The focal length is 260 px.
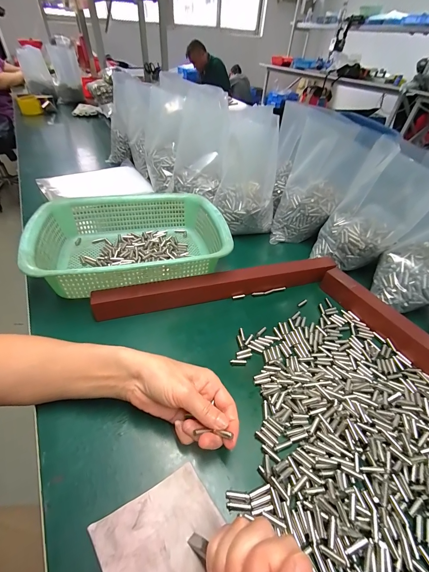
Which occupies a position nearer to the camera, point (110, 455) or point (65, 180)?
point (110, 455)

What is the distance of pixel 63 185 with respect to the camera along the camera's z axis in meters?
0.669

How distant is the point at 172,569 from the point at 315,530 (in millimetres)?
120

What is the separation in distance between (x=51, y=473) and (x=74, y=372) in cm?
8.9

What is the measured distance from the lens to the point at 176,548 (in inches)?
8.09

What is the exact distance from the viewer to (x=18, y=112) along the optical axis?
3.845 ft

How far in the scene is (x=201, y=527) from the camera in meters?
0.214

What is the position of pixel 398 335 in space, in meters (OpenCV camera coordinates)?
(0.259, 0.070, 0.361)

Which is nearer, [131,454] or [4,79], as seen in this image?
[131,454]

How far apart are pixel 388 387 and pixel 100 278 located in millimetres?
397

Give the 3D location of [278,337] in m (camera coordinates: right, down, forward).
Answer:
(0.091, 0.074, 0.365)

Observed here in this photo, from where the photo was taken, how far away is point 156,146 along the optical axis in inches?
25.37

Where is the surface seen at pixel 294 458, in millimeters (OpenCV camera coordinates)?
(79, 172, 255)

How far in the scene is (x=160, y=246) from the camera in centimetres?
48.9

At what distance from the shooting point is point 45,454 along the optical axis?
24.6 centimetres

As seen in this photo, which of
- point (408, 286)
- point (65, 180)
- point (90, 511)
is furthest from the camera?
point (65, 180)

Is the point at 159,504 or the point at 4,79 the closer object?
the point at 159,504

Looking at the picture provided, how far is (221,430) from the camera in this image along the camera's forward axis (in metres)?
0.234

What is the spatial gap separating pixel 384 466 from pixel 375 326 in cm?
19.2

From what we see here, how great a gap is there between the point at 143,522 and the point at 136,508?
0.012m

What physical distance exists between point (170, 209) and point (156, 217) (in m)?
0.034

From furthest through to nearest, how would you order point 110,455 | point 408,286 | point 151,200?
point 151,200, point 408,286, point 110,455

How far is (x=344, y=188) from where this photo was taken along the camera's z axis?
47.8cm
